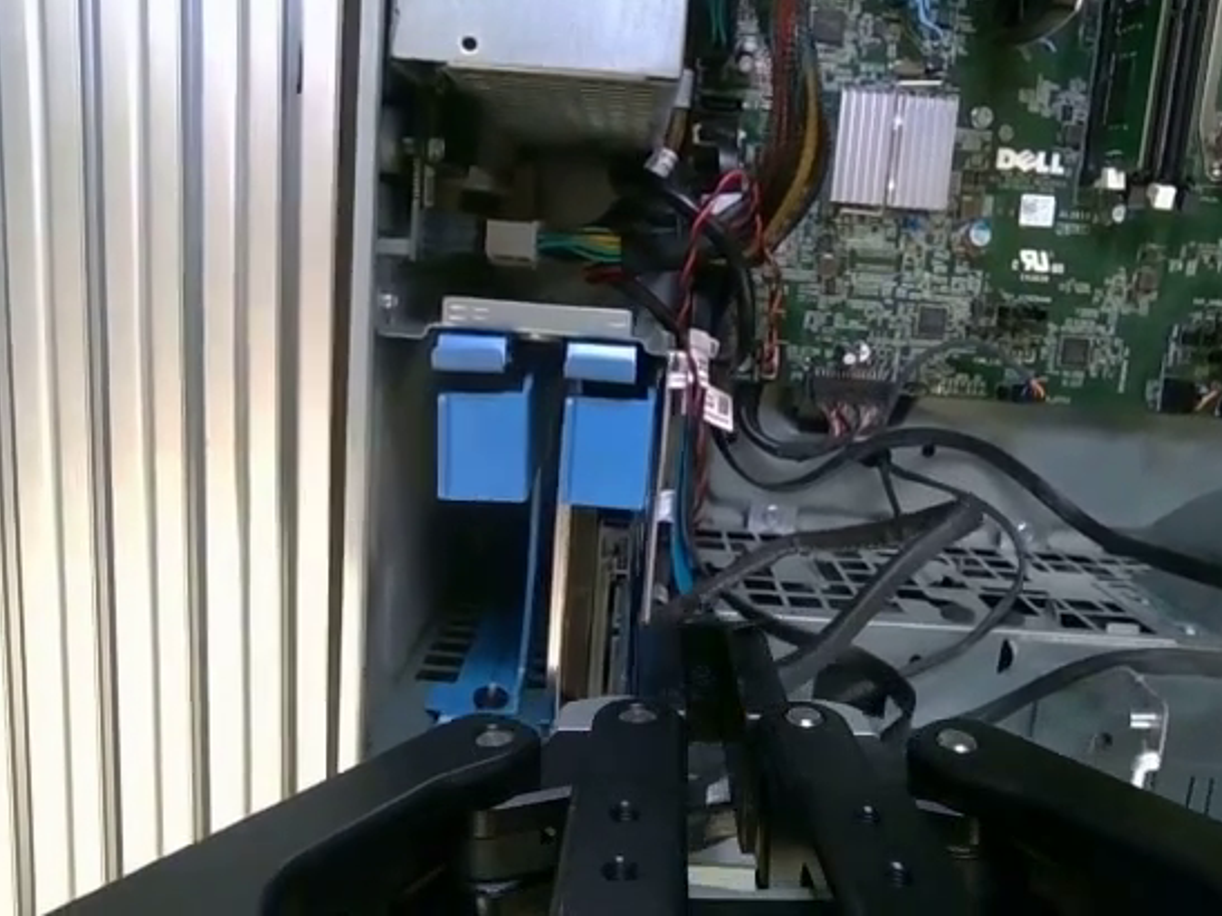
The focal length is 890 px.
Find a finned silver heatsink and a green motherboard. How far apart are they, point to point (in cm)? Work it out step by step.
Finned silver heatsink: pixel (894, 144), depth ≈ 32.5 cm
Green motherboard: pixel (1129, 300), depth ≈ 34.2 cm
Difference in the image plane ≈ 11.2 cm
Depth difference = 34.2 - 32.5 = 1.7 cm
Total distance = sqrt(difference in the image plane^2 + depth difference^2) = sqrt(11.2^2 + 1.7^2) = 11.3 cm
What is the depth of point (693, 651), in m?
0.146
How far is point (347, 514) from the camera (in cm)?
20.1
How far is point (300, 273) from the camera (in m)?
0.363
